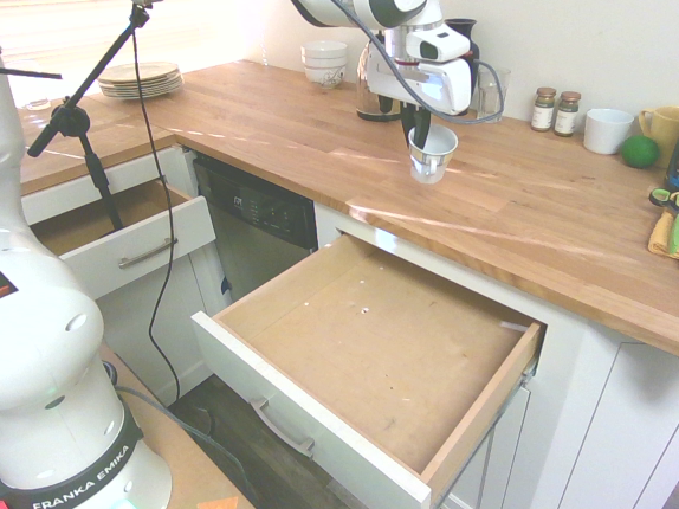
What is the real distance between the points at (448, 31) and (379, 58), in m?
0.13
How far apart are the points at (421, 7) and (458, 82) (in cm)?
11.5
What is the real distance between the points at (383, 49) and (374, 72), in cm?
4.5
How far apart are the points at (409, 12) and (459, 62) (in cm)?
11.4
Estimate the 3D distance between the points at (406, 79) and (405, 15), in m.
0.14
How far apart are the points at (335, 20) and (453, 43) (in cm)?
17.0
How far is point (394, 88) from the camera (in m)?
0.77
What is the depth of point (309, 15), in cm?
65.3
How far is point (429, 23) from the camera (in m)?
0.67
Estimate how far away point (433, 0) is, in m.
0.66
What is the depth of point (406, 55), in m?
0.69
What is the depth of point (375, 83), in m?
0.79
